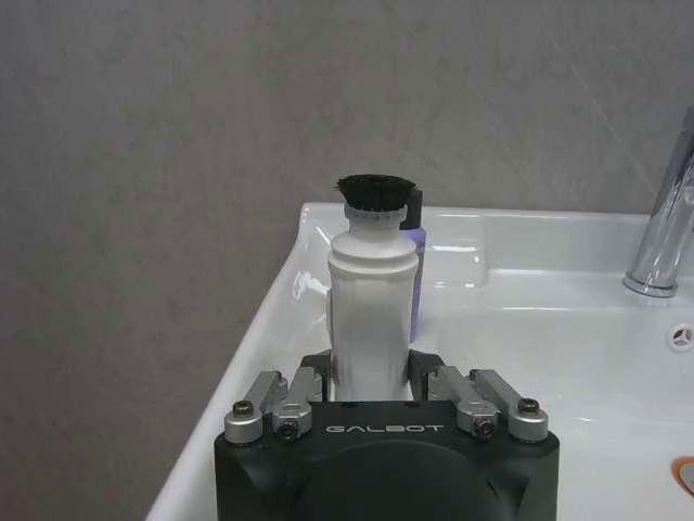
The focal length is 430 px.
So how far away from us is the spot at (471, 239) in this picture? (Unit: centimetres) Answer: It's 49.3 cm away.
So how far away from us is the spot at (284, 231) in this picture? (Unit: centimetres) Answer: Roughly 53.6 cm from the viewpoint.
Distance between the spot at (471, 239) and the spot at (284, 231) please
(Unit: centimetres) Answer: Around 22.6 cm, point to point.
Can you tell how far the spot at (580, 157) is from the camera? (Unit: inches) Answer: The spot at (580, 157) sits about 19.4 in away.
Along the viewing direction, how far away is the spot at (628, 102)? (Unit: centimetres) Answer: Around 47.0 cm.
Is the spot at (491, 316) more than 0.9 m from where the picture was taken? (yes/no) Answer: no
